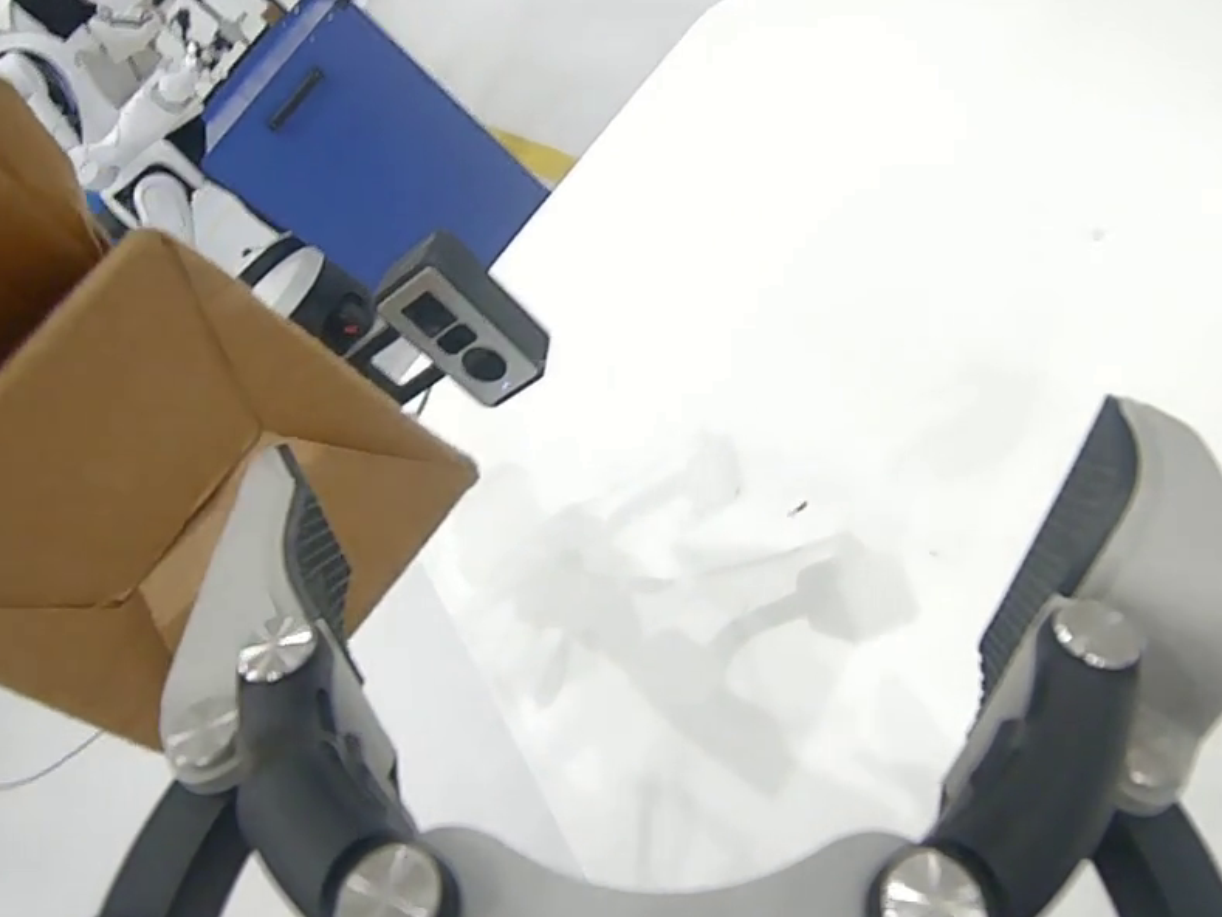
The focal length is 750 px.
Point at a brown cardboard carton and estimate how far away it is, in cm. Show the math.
Pixel: (44, 553)
Opposite edges: (19, 692), (301, 332)
Size in the image = √((301 − 19)² + (692 − 332)²) = 457 px
Physical size ≈ 8.4 cm
Depth = focal length × physical size / size in the image = 750 × 8.4 / 457 = 13.8 cm
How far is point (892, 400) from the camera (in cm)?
40.3
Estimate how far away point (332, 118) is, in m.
1.378
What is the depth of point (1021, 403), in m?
0.361
